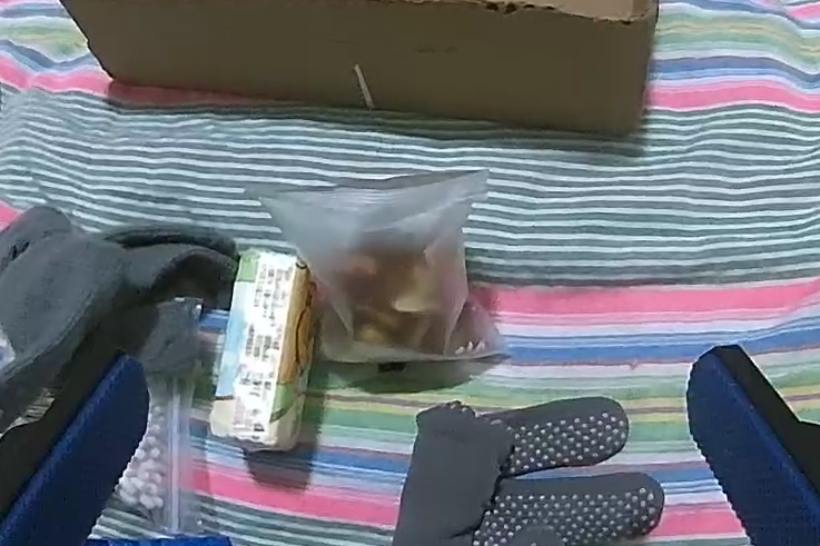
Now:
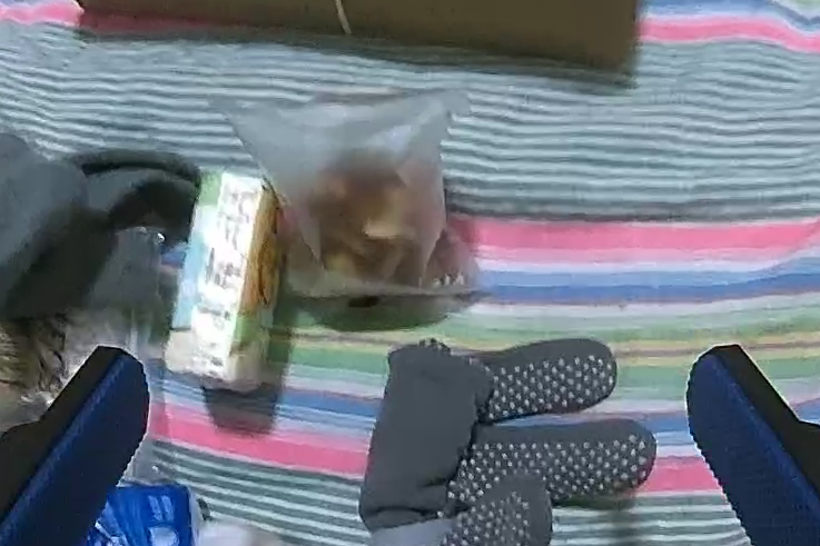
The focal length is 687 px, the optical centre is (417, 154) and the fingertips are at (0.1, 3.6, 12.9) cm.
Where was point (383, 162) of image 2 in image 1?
[410, 242]
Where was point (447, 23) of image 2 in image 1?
[466, 99]
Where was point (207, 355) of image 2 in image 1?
[249, 422]
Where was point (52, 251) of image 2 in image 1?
[98, 329]
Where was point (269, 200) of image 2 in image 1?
[303, 277]
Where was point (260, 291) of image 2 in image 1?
[297, 361]
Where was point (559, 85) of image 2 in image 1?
[573, 156]
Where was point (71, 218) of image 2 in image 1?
[114, 295]
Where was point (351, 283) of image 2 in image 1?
[380, 351]
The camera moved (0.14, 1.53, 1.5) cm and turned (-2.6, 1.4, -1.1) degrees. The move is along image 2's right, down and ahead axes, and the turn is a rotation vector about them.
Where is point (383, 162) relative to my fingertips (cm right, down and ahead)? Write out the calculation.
Match in image 1: (410, 242)
Lens distortion: small
Without the rotation = (410, 242) rotated by (2.6, -1.4, 1.1) degrees = (392, 210)
Parallax in y = 210 − 162 = 48 px
Pixels from centre = 210 − 154 = 56 px
Depth = (focal length × move down − pixels from centre × move ahead) ÷ parallax = (687 × 1.53 − 56 × 1.5) ÷ 48 = (1051.11 − 84) ÷ 48 = 967.11 ÷ 48 = 20.1 cm
Right of the camera = (x − centre x) × depth ÷ focal length = (383 − 417) × 20.1 ÷ 687 = -1.0 cm
Down from the camera = (y − centre y) × depth ÷ focal length = (162 − 154) × 20.1 ÷ 687 = 0.2 cm
Offset = (right, down, depth) − fingertips = (-1.0, 0.2, 20.1) − (0.1, 3.6, 12.9) = (-1.1, -3.4, 7.2) cm
Between the fingers? no
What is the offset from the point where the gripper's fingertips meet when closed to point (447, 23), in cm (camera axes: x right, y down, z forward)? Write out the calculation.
Match in image 1: (466, 99)
Lens distortion: small
Without the rotation = (466, 99) rotated by (2.6, -1.4, 1.1) degrees = (451, 68)
Parallax in y = 68 − 23 = 45 px
Pixels from centre = 68 − 154 = -86 px
Depth = (focal length × move down − pixels from centre × move ahead) ÷ parallax = (687 × 1.53 − (-86) × 1.5) ÷ 45 = (1051.11 − (-129)) ÷ 45 = 1180.11 ÷ 45 = 26.2 cm
Right of the camera = (x − centre x) × depth ÷ focal length = (447 − 417) × 26.2 ÷ 687 = 1.1 cm
Down from the camera = (y − centre y) × depth ÷ focal length = (23 − 154) × 26.2 ÷ 687 = -5.0 cm
Offset = (right, down, depth) − fingertips = (1.1, -5.0, 26.2) − (0.1, 3.6, 12.9) = (1.0, -8.6, 13.3) cm
Between the fingers? no
